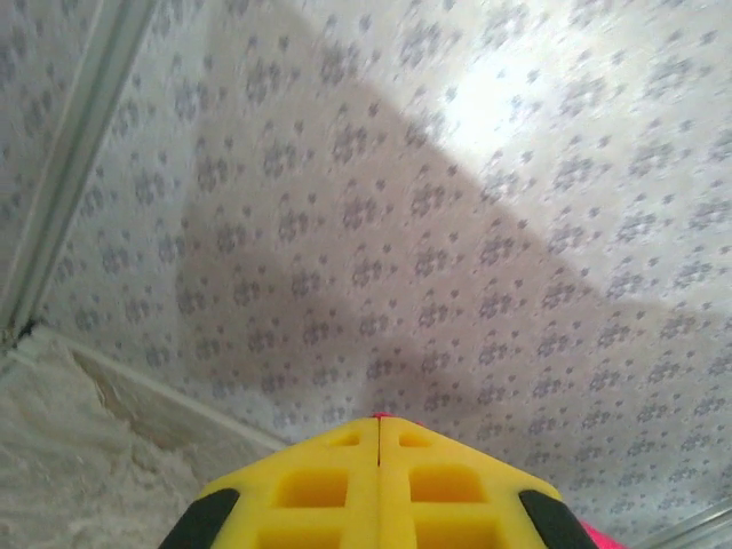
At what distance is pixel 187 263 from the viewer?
2.008ft

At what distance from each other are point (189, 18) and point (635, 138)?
0.500 metres

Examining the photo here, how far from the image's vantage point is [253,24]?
1.504ft

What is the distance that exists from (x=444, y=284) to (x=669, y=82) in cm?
33.7

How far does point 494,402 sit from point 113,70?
0.679m

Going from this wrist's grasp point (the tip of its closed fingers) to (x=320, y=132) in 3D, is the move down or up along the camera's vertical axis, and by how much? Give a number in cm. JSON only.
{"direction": "up", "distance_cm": 19.9}

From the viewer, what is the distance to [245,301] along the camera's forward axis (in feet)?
2.100

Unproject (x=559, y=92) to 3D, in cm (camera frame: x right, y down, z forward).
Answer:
(20.3, -19.8, 48.0)

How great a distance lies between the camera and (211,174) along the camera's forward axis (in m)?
0.545

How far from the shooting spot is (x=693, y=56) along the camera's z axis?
0.458 metres

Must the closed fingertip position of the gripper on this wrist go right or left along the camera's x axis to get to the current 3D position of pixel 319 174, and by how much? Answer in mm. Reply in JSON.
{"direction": "left", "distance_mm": 64}

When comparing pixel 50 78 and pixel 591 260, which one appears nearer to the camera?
pixel 50 78

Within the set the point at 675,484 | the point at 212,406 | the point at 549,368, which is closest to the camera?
the point at 549,368

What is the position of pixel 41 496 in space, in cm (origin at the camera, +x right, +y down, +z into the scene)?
(-38.3, 25.7, 51.6)

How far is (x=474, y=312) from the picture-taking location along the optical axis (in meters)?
0.633

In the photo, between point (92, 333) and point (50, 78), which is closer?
point (50, 78)

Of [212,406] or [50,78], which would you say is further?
[212,406]

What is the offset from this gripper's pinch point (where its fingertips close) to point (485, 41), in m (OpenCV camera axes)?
(0.116, -0.275, 0.365)

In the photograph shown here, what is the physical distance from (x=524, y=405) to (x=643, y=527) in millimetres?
442

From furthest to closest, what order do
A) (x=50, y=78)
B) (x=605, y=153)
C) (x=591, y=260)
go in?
1. (x=591, y=260)
2. (x=605, y=153)
3. (x=50, y=78)

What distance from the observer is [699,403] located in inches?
27.73

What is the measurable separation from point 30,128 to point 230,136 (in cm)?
19.1

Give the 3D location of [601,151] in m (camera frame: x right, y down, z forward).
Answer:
(0.263, -0.142, 0.511)

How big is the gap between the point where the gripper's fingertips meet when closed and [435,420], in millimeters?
694

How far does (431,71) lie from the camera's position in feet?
1.558

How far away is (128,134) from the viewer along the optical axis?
0.524 metres

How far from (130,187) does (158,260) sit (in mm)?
105
